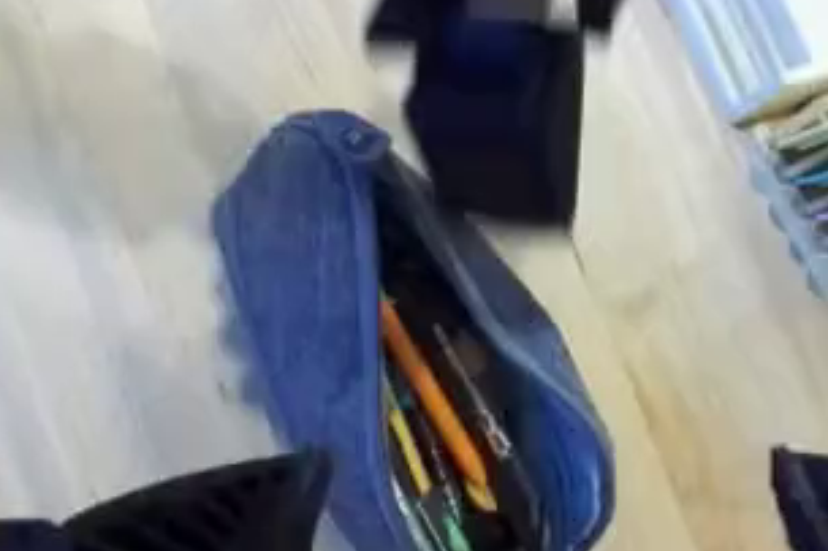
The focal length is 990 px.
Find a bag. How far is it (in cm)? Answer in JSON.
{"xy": [356, 264], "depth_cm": 38.4}
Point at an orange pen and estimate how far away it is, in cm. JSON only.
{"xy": [411, 362], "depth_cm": 43.7}
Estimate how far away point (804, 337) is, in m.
0.632
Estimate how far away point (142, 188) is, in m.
0.440
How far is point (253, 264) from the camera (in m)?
0.426
